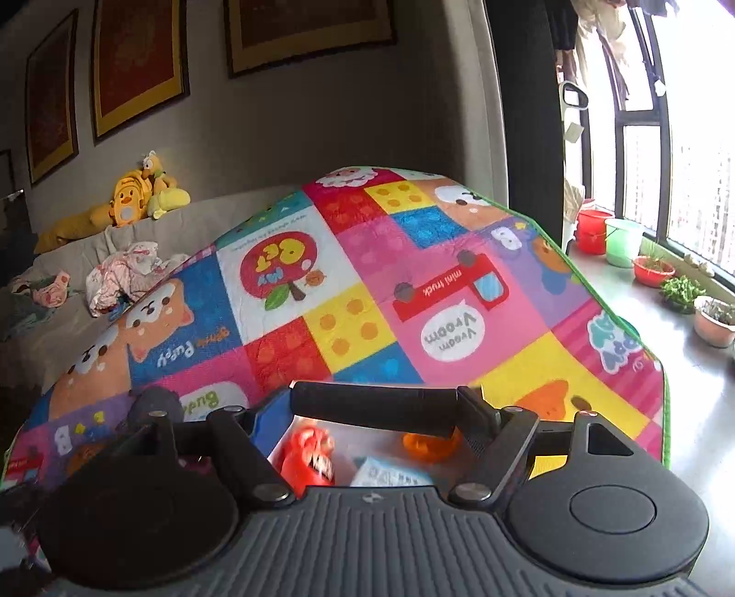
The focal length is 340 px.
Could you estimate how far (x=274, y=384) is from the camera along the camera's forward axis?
43.8 cm

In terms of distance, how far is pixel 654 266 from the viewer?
1.726 m

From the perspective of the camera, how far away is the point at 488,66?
0.554m

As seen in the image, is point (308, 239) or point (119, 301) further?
point (119, 301)

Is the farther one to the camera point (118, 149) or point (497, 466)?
point (118, 149)

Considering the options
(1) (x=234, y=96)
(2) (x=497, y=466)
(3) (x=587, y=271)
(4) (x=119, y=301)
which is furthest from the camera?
(3) (x=587, y=271)

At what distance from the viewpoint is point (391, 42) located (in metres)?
0.995

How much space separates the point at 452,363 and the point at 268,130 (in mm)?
1191

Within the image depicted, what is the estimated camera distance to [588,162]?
2834mm

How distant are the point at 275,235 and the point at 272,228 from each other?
21 mm

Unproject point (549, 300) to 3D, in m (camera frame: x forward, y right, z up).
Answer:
(0.455, 0.261, 0.013)

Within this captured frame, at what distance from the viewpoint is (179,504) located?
1.87 inches

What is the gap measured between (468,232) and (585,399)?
30.4 cm

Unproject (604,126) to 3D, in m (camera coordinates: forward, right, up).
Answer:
(2.351, 2.218, 1.748)

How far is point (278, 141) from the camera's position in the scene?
119.0 cm

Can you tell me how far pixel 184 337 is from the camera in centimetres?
46.9

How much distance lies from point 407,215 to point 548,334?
0.292 m

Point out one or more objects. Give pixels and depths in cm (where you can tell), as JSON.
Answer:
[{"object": "black cylinder", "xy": [375, 407], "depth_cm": 12.6}, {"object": "box", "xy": [368, 436]}, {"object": "sofa", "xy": [69, 276]}, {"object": "red toy", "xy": [308, 455], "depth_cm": 28.1}]
